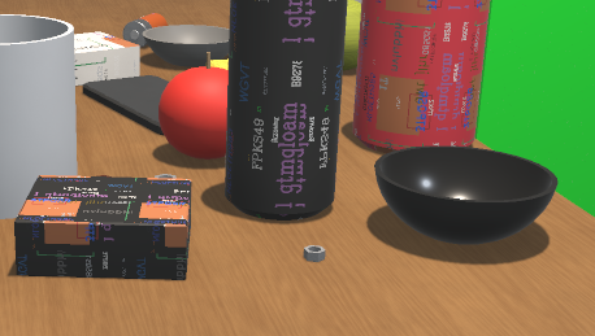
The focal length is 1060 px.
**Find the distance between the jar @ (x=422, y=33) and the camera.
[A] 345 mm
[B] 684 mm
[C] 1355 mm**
[B]

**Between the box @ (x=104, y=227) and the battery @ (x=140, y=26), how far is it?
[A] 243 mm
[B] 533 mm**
[B]

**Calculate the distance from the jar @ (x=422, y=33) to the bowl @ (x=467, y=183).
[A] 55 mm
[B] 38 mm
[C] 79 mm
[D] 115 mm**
[D]

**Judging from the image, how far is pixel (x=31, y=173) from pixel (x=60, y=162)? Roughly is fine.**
20 mm.

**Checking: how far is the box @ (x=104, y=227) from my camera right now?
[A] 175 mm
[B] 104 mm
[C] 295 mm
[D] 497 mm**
[D]

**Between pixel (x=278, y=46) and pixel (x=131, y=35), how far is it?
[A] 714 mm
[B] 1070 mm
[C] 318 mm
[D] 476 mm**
[D]

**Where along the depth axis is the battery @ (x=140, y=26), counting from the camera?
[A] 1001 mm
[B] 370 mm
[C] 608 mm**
[A]

